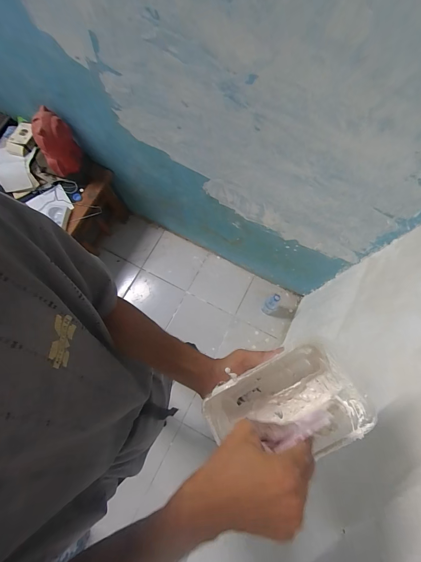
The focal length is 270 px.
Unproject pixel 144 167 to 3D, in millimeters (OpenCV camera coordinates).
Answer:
(-245, -422, 1026)

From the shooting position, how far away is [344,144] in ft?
1.921

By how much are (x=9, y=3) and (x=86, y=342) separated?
0.844 m

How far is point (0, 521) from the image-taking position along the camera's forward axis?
226 millimetres

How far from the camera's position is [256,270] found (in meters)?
1.454

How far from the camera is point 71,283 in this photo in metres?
0.300

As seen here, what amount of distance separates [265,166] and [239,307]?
822 millimetres

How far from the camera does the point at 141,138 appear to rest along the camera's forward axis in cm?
88.5

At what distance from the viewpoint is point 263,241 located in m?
1.131

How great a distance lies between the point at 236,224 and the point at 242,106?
516 mm

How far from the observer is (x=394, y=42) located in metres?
0.401

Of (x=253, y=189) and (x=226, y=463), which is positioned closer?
(x=226, y=463)

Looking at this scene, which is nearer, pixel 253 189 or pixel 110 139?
pixel 253 189

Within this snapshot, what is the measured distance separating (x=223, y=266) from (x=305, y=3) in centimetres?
114.7

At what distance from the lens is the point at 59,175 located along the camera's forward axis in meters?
1.156

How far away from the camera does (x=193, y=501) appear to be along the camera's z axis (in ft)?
0.786

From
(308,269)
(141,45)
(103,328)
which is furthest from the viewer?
(308,269)

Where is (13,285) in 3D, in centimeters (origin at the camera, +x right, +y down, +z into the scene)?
(-17.2, 0.4, 24.0)

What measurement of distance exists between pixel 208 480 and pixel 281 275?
1173 mm

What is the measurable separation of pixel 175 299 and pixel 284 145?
3.212 feet

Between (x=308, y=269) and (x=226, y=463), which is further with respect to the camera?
(x=308, y=269)

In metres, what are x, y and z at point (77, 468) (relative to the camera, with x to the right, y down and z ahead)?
(-0.163, 0.229, 0.336)

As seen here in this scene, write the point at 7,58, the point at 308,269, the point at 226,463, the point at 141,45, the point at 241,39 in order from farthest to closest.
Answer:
1. the point at 308,269
2. the point at 7,58
3. the point at 141,45
4. the point at 241,39
5. the point at 226,463
